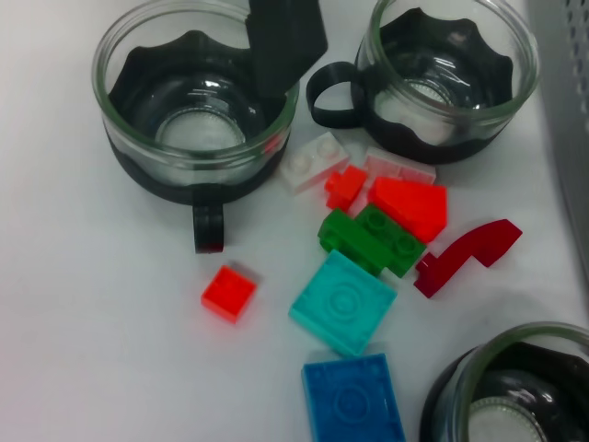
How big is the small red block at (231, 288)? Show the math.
Actual size ≈ 1.7 cm
Endpoints: (217, 312), (241, 274)
Size in pixels = sqrt((241 - 217)^2 + (312 - 274)^2) = 45 px
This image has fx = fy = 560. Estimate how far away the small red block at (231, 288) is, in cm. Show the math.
Depth = focal length * actual size / size in pixels = 560 * 1.7 / 45 = 21.2 cm
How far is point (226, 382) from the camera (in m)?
0.21
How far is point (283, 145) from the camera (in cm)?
22.5
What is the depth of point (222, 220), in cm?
20.9
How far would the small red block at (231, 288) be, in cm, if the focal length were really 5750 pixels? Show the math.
Depth = focal length * actual size / size in pixels = 5750 * 1.7 / 45 = 217.2 cm
